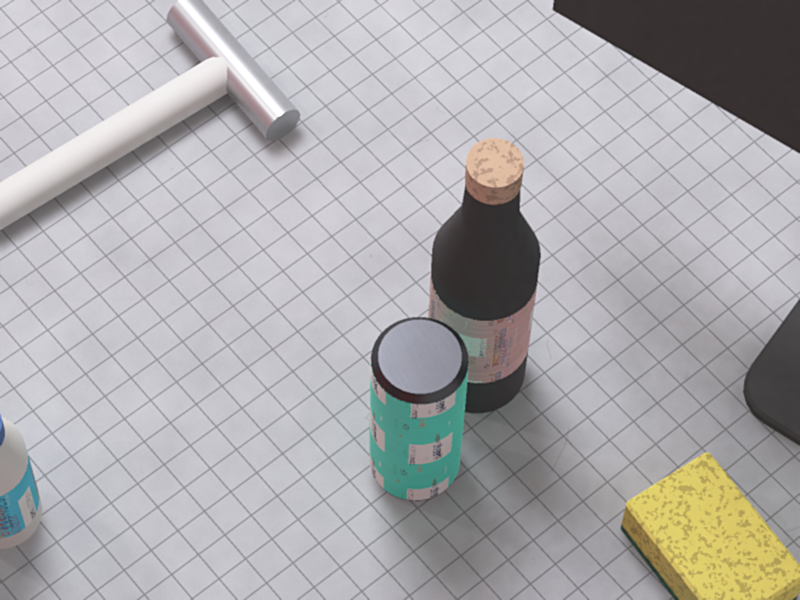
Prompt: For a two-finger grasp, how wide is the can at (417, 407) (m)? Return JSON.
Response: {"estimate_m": 0.05}

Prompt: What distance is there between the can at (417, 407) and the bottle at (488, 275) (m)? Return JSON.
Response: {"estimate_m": 0.08}

